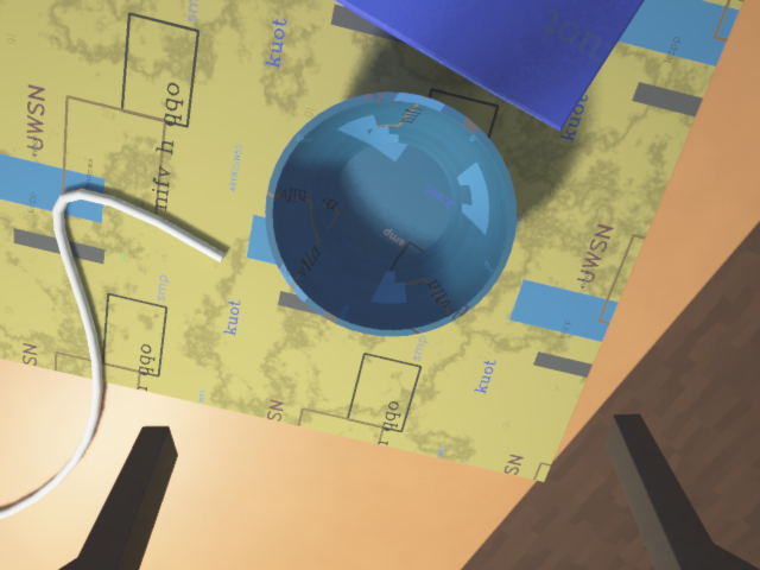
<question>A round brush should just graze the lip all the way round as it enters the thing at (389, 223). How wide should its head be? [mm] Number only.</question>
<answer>109</answer>
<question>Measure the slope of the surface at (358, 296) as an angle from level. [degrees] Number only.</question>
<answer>60</answer>
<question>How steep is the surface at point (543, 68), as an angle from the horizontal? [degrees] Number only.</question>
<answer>0</answer>
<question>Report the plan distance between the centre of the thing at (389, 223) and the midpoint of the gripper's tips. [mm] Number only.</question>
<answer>13</answer>
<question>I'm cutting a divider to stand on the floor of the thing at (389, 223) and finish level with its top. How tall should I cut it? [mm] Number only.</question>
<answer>40</answer>
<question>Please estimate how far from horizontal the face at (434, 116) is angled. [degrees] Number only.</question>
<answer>66</answer>
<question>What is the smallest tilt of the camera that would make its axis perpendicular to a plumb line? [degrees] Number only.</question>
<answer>69</answer>
